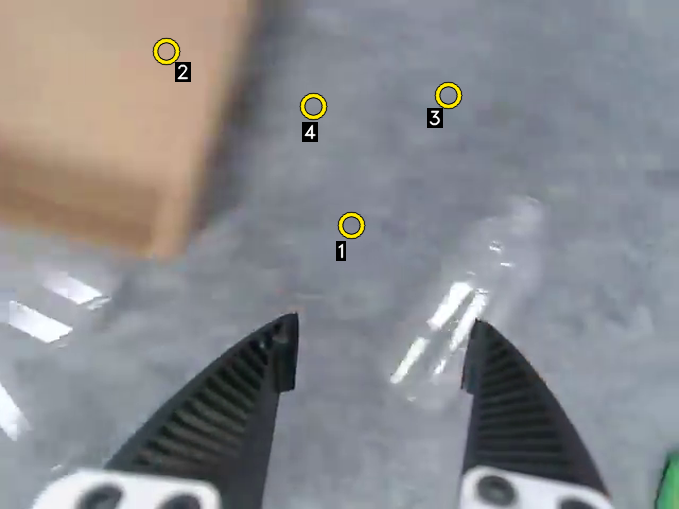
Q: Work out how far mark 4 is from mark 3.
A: Just about 6.7 cm.
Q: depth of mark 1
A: It's 24.0 cm away.
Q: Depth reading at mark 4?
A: 23.0 cm from the camera.
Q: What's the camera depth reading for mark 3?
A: Depth: 23.8 cm.
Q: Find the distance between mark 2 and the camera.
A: Depth: 22.9 cm.
